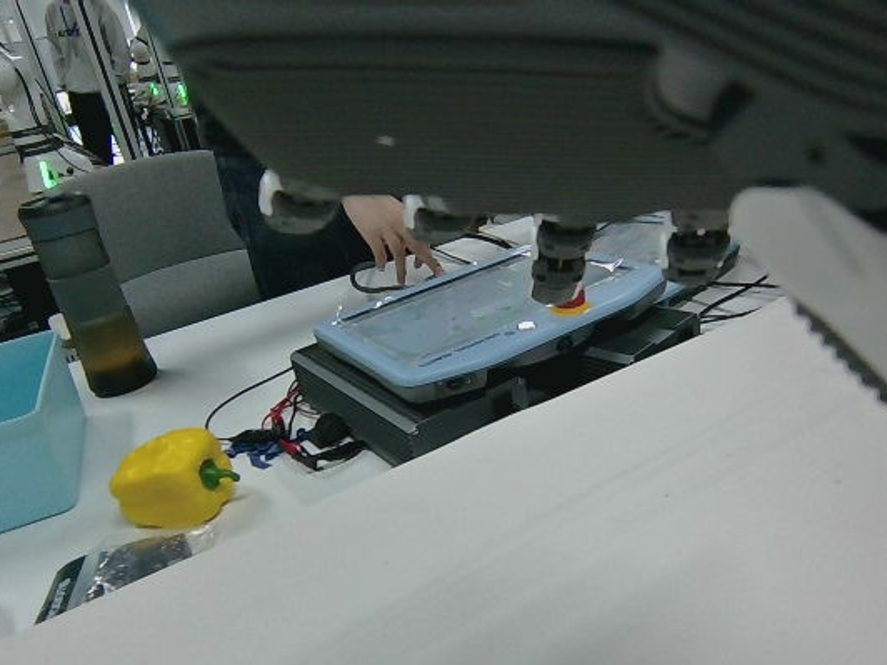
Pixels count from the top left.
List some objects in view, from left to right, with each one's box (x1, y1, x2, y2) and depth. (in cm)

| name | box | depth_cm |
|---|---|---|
| clear plastic packet | [35, 523, 218, 623] | 58.8 |
| yellow bell pepper | [110, 428, 240, 528] | 61.0 |

